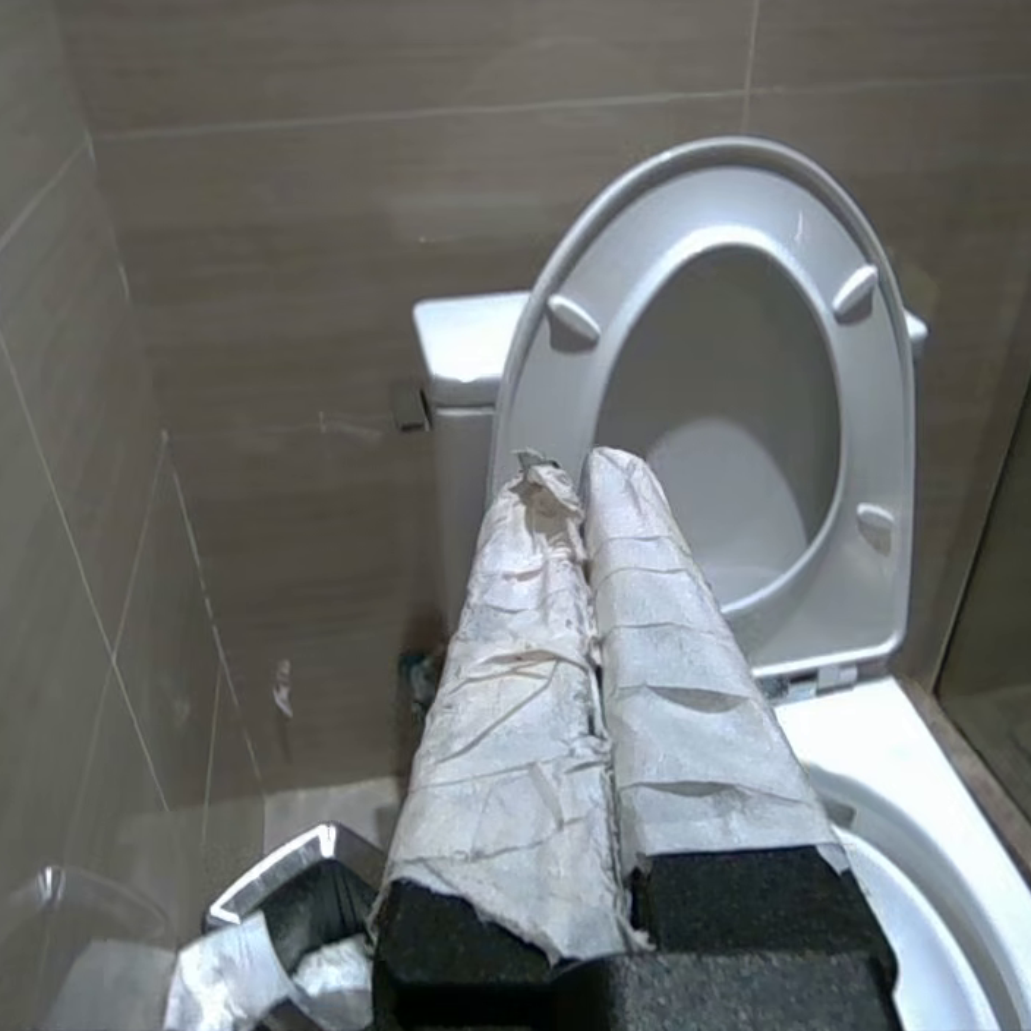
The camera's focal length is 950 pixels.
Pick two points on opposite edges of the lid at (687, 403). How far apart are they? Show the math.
Real size ≈ 34.1 cm
Opposite edges: (498, 393), (912, 415)
Size in the image = sqrt((912 - 498)^2 + (415 - 393)^2) = 415 px
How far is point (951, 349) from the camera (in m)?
1.09
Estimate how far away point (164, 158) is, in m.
0.85
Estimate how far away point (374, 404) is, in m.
1.04
